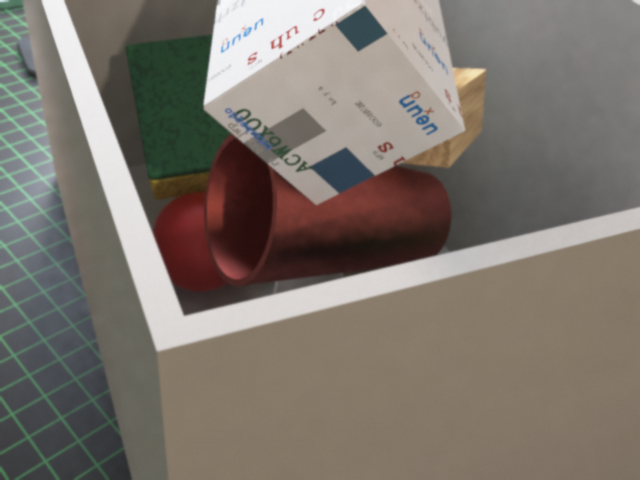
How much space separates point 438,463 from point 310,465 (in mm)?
56

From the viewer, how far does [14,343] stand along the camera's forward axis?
0.408 m

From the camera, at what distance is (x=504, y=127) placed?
42.0cm

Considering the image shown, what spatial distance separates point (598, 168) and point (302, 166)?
0.176 metres

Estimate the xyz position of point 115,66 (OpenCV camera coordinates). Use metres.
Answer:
(-0.146, -0.124, 0.490)

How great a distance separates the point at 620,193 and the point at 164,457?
27.2cm

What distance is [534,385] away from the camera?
22.1 centimetres

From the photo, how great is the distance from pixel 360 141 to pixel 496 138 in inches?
7.78

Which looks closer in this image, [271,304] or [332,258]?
[271,304]

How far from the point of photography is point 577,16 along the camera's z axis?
1.148 ft

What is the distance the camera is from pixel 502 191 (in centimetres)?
43.4

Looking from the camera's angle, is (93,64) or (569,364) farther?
(93,64)

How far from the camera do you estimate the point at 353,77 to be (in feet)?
0.768

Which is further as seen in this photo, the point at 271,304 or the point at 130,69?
the point at 130,69

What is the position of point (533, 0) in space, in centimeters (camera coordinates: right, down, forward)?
(11.7, -13.1, 37.6)

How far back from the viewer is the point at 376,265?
1.084 feet

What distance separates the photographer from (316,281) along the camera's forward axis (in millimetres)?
411
